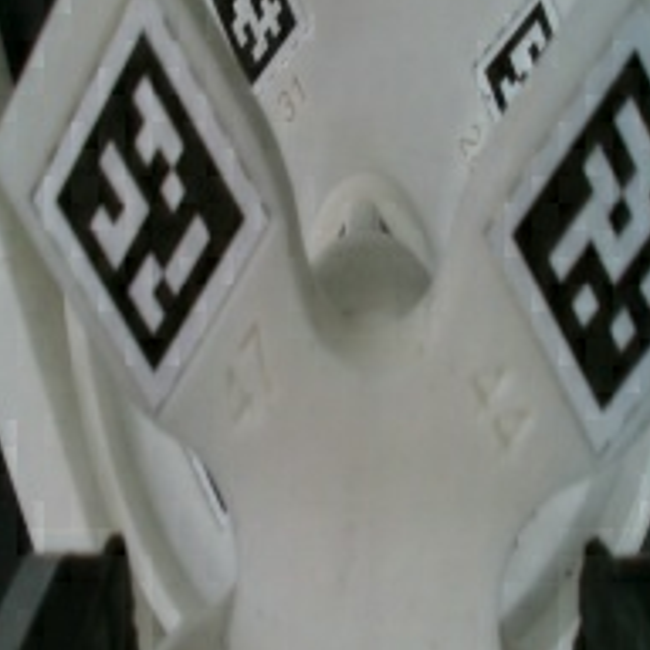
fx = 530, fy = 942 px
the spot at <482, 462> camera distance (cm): 7.8
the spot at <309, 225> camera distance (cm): 18.2
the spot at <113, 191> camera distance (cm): 7.6
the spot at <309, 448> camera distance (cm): 8.0
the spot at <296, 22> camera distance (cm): 17.2
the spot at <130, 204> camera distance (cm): 7.6
